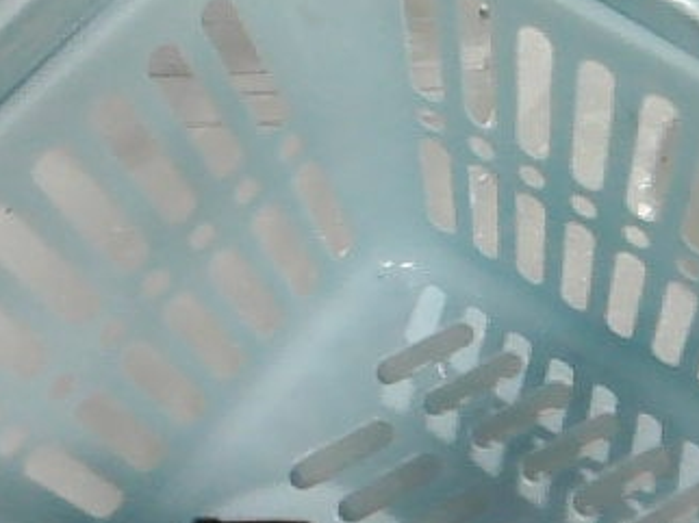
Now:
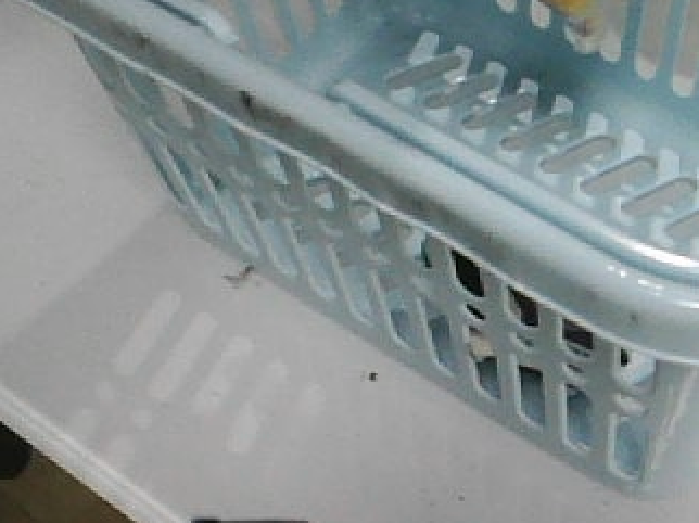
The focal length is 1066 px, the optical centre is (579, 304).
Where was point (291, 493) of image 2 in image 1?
out of view
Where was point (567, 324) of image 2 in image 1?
out of view
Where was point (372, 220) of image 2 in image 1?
out of view
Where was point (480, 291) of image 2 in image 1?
out of view
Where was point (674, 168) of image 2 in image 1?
out of view
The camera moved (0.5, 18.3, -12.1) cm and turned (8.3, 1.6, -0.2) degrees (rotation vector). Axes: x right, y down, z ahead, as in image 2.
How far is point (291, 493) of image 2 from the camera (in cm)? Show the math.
Match in image 1: out of view, so can't triangulate
Depth by eye ≈ 39.7 cm
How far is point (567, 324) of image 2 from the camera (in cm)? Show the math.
Match in image 1: out of view, so can't triangulate
Depth by eye ≈ 32.0 cm
